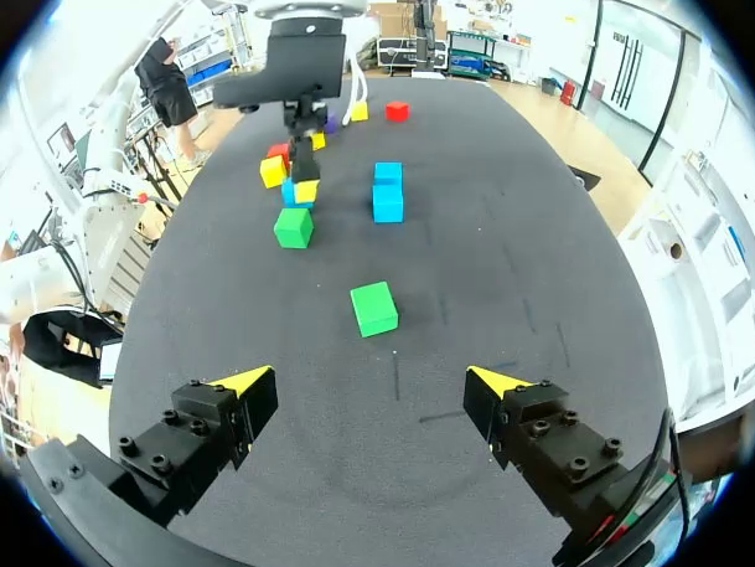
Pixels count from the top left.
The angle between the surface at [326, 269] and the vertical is 90°.
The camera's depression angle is 60°.
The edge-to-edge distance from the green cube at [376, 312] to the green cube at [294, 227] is 0.086 meters.
